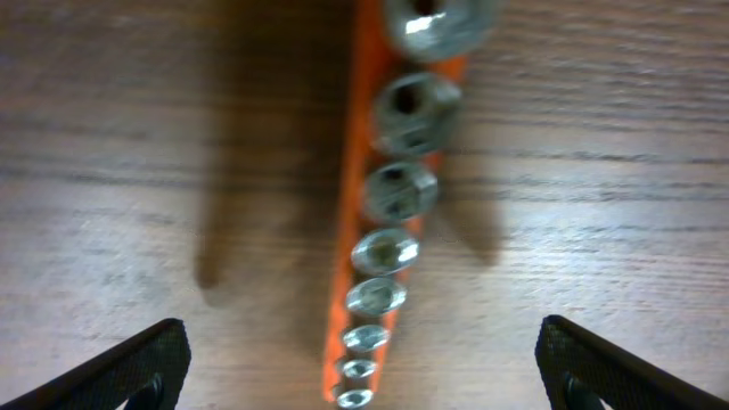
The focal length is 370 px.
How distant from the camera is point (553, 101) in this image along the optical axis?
0.081 m

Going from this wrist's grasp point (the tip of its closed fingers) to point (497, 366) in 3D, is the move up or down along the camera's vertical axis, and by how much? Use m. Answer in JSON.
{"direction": "down", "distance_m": 0.023}

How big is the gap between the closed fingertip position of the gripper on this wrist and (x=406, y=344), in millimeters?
31

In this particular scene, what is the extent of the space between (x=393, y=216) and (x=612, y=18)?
0.059 meters

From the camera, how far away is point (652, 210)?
99mm

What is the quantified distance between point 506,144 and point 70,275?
0.115m

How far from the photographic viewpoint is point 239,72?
0.073m

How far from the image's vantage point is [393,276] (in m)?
0.077

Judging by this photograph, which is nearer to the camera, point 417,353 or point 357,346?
point 357,346

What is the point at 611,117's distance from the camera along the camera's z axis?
0.084 m

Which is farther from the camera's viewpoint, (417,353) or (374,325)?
(417,353)

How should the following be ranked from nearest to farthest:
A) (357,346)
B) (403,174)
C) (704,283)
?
(403,174) → (357,346) → (704,283)

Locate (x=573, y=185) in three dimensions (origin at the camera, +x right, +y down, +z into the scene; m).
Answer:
(0.053, -0.005, 0.093)

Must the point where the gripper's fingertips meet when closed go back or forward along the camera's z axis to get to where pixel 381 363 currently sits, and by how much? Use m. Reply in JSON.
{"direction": "forward", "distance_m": 0.029}

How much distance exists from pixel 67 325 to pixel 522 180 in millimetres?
131

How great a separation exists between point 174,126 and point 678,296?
0.505ft

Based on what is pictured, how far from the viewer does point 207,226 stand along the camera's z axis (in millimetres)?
91

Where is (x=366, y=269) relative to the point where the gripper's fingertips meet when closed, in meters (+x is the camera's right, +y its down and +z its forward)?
(0.001, -0.021, -0.021)

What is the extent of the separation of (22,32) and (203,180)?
40mm

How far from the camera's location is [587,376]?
0.076 metres

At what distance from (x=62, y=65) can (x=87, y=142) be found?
0.62 inches

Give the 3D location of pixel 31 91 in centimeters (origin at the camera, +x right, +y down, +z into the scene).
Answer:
(-6.6, -2.2, 7.2)

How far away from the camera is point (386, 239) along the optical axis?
71 millimetres

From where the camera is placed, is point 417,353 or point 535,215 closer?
point 535,215

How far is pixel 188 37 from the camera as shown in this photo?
0.069m

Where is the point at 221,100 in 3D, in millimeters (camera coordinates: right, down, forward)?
(-29, -22, 76)

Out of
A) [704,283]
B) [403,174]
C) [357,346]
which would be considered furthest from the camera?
[704,283]
